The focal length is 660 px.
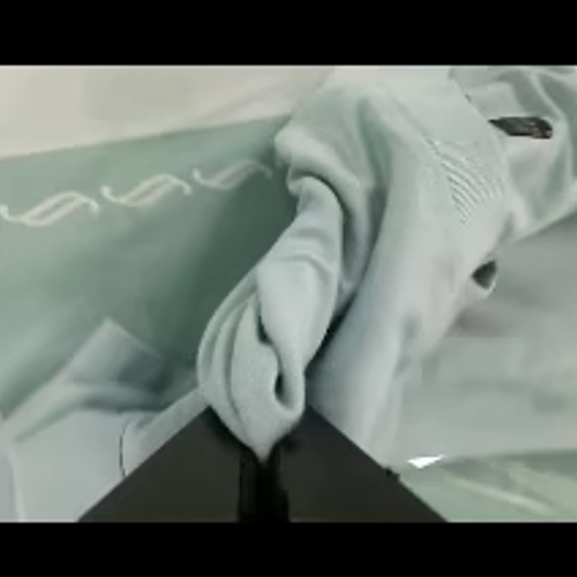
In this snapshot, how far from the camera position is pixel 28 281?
0.222 m

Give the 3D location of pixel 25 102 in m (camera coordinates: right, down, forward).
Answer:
(-0.087, -0.062, 0.216)

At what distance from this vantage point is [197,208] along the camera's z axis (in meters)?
0.248

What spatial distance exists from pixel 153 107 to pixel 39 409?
0.116 m

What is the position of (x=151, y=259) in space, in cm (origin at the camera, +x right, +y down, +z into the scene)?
(-5.1, -1.1, 24.2)

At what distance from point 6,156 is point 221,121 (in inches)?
3.09

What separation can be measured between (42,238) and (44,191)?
0.016m

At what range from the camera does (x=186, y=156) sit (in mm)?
244

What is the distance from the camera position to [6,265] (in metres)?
0.218

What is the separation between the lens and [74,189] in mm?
226

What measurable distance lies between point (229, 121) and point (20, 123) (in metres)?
0.076

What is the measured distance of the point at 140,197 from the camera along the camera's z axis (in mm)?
237

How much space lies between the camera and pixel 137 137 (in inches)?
9.25

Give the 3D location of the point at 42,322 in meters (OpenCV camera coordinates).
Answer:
(-0.086, 0.012, 0.227)

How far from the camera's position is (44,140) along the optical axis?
22.0 centimetres

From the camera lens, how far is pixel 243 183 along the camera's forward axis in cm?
25.7
